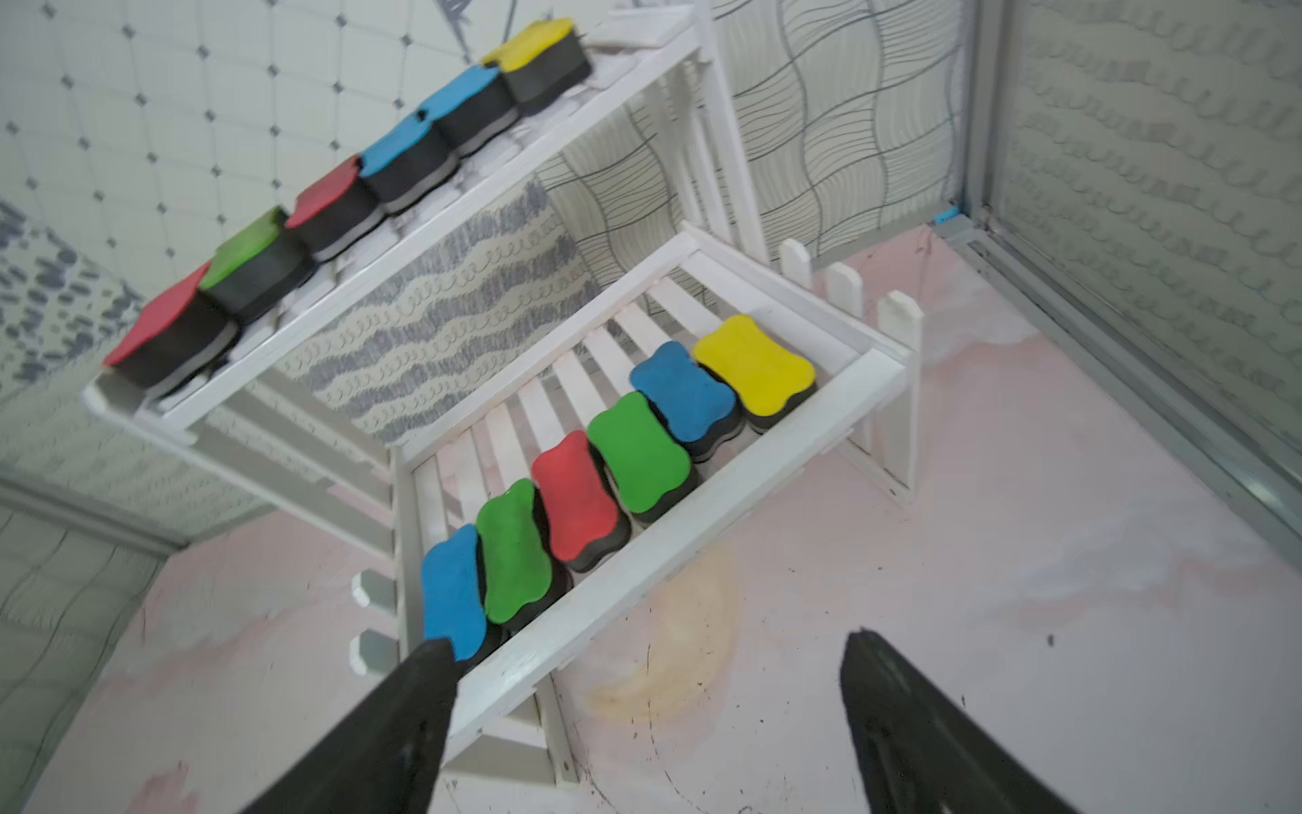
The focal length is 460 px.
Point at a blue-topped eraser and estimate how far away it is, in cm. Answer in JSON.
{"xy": [694, 399], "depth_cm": 24.3}
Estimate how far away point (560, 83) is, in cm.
20.5
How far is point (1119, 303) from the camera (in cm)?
37.3
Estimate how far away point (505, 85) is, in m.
0.203
